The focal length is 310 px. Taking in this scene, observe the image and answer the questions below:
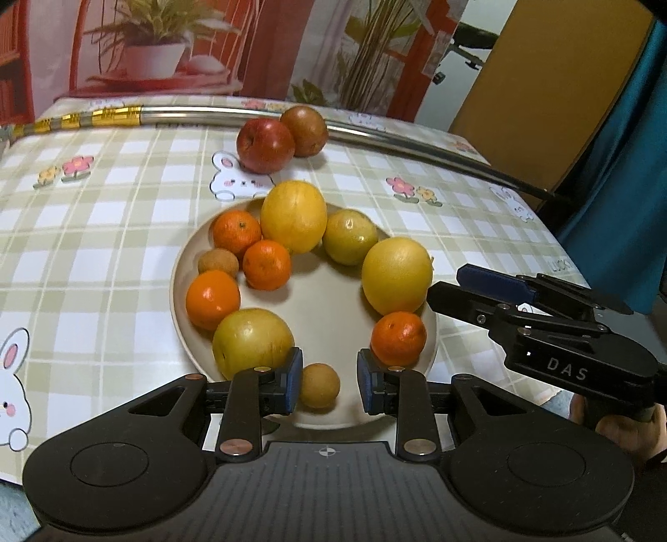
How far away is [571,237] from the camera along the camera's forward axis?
549 millimetres

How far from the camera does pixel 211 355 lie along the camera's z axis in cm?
18.1

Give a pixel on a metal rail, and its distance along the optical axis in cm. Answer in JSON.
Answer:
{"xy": [417, 144], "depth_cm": 45.3}

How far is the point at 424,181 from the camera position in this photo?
42.7 centimetres

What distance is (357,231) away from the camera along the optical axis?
0.808 ft

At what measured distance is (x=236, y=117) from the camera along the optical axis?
363 millimetres

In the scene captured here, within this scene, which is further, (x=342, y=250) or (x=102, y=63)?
(x=102, y=63)

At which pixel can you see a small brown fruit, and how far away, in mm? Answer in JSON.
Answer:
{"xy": [319, 385], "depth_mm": 156}

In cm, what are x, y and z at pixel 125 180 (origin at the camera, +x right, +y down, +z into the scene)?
(-21.0, -10.4, 26.2)

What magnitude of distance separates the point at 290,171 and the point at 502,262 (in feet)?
0.949

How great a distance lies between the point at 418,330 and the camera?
204mm

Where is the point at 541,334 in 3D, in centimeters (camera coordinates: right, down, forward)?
(9.8, 2.5, 11.8)

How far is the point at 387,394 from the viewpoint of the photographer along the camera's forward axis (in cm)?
10.4

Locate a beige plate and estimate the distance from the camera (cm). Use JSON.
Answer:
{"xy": [321, 300], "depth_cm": 23.9}

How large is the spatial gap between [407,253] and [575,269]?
1.470 ft

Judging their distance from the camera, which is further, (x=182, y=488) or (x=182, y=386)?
(x=182, y=386)

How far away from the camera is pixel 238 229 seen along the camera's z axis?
0.716ft

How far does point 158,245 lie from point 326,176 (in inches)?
8.38

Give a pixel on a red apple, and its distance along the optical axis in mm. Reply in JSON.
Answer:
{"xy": [266, 144], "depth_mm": 287}

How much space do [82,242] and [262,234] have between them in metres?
0.163

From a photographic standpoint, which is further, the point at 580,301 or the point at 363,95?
the point at 363,95

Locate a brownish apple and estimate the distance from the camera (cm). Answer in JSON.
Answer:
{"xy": [303, 130], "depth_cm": 32.7}
